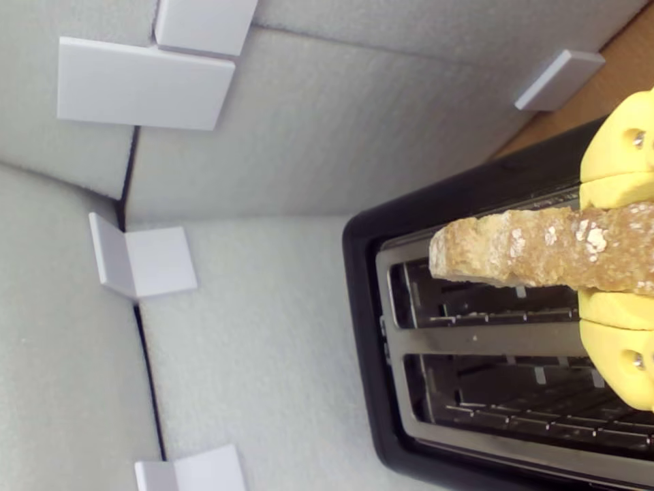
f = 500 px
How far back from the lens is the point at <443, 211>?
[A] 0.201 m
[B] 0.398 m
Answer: [B] 0.398 m
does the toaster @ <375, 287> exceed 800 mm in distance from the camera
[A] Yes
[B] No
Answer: [B] No
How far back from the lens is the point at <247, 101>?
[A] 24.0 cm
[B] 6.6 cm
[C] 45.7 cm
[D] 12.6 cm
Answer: [C] 45.7 cm
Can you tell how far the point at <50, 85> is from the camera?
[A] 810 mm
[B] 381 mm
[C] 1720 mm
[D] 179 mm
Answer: [B] 381 mm
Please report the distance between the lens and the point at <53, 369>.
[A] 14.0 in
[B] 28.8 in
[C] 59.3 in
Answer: [A] 14.0 in
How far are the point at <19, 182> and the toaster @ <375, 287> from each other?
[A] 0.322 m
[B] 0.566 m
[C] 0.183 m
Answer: [A] 0.322 m
